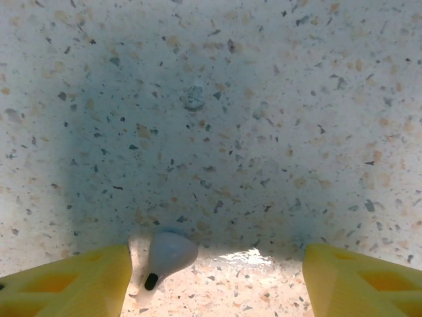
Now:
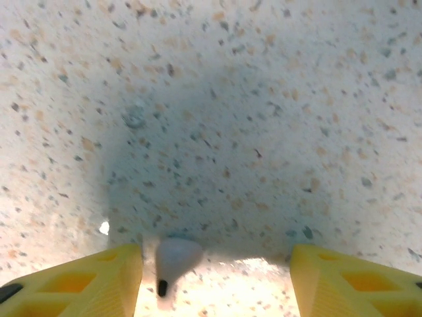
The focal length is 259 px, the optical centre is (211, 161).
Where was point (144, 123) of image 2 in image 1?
[204, 104]
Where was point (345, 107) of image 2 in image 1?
[409, 76]
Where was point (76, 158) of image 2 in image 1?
[130, 147]
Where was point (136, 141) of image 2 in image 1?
[196, 124]
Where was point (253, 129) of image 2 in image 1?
[317, 104]
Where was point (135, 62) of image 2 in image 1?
[193, 39]
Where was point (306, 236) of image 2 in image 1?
[368, 209]
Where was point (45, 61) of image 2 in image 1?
[95, 43]
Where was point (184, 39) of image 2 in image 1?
[246, 12]
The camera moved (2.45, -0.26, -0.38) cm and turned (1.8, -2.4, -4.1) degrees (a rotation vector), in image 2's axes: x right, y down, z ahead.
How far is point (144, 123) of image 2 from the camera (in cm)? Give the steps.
In image 1: (204, 104)
Lens distortion: small
Corrected for the turn = (204, 104) rotated by (-1.8, 2.4, 4.1) degrees = (219, 113)
Parallax in x = 219 - 144 = 75 px
Pixels from centre = 219 - 211 = 8 px
Depth = (focal length × move right - pixels from centre × move ahead) / parallax = (259 × 2.45 - 8 × (-0.38)) / 75 = (634.55 - (-3.04)) / 75 = 637.59 / 75 = 8.5 cm
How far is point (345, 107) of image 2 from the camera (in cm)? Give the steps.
In image 1: (409, 76)
Lens distortion: small
Corrected for the turn = (409, 76) rotated by (-1.8, 2.4, 4.1) degrees = (430, 97)
Parallax in x = 430 - 345 = 85 px
Pixels from centre = 430 - 211 = 219 px
Depth = (focal length × move right - pixels from centre × move ahead) / parallax = (259 × 2.45 - 219 × (-0.38)) / 85 = (634.55 - (-83.22)) / 85 = 717.77 / 85 = 8.4 cm
